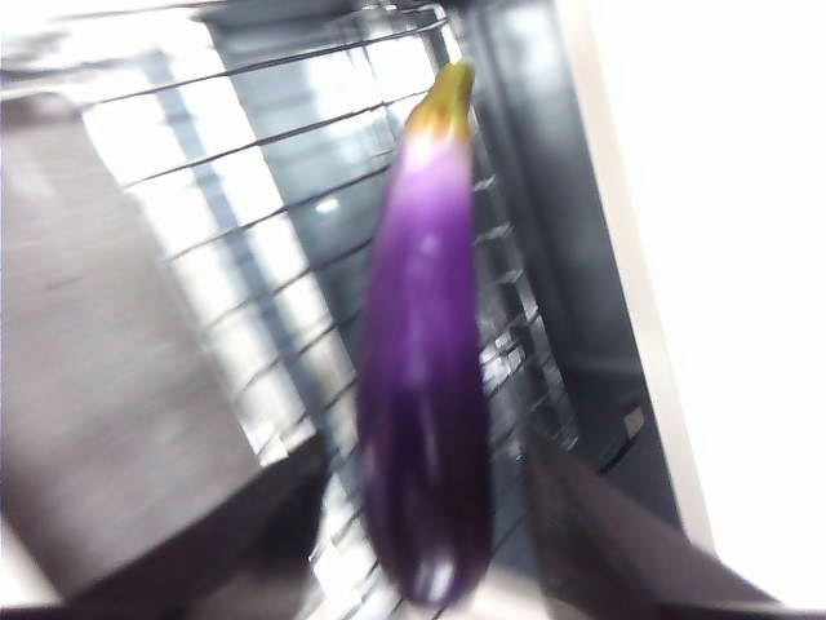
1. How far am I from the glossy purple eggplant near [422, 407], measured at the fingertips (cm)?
6.0 centimetres
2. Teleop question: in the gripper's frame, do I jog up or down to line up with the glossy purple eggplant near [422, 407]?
down
